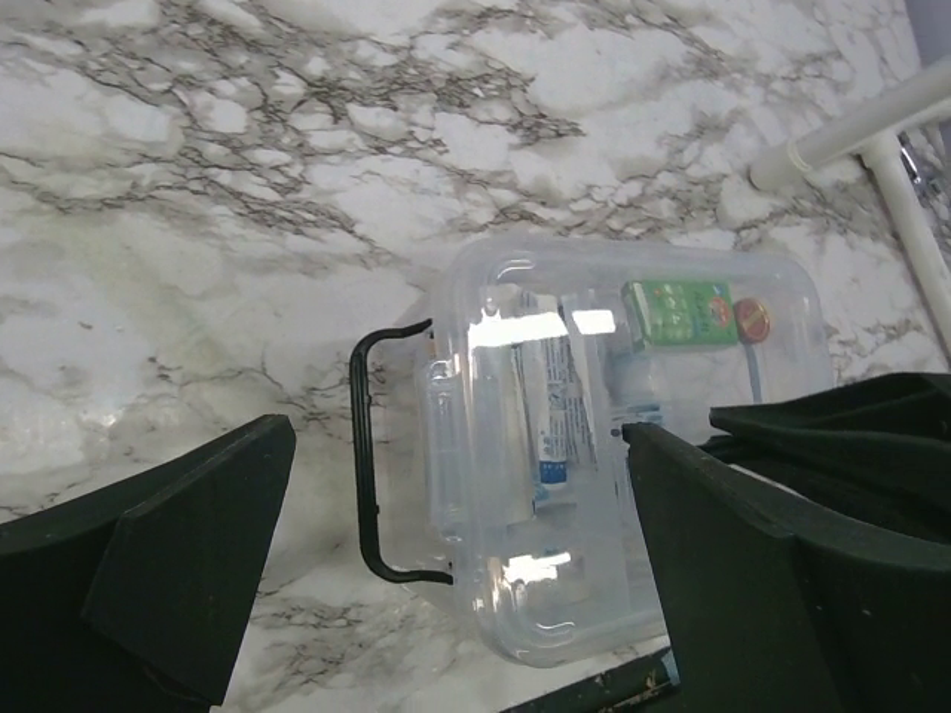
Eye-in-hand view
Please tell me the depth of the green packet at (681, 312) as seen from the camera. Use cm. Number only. 28.6
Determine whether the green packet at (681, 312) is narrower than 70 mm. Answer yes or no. yes
